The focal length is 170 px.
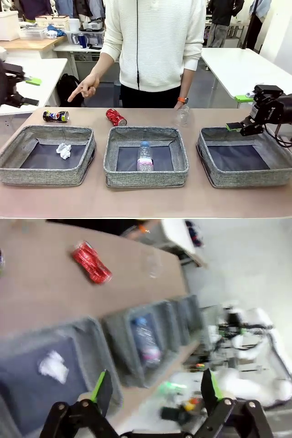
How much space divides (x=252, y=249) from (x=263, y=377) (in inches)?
110.75

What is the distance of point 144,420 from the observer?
742 millimetres

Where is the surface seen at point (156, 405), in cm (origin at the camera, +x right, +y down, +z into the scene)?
(4.8, 40.7, 83.9)

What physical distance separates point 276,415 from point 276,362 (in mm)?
2911

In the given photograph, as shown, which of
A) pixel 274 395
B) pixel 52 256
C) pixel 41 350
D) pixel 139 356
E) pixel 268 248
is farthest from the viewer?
pixel 268 248

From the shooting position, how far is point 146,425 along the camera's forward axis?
74.2 centimetres

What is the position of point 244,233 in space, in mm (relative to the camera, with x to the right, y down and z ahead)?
(2019, -2060, 2603)

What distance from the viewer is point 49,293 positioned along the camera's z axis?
32.8 centimetres

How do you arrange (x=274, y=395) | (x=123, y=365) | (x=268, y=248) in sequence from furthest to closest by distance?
(x=268, y=248) → (x=274, y=395) → (x=123, y=365)

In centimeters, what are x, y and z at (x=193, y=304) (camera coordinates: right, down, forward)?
(26.7, -15.3, 93.4)

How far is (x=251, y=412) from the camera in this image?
78 millimetres

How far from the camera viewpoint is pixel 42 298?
0.312m

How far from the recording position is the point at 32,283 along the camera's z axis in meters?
0.291

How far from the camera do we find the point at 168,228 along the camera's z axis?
3.335 ft

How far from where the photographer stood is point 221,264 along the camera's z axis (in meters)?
3.098

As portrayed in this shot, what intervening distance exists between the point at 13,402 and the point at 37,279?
0.268 m

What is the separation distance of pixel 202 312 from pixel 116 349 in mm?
1691

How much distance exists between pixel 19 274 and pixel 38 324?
0.396ft

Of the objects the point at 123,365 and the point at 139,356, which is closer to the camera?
the point at 123,365

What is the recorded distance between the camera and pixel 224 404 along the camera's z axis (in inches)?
3.56

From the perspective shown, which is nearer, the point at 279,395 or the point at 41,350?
the point at 41,350

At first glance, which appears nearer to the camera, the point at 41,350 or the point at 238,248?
the point at 41,350

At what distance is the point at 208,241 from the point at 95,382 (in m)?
3.698
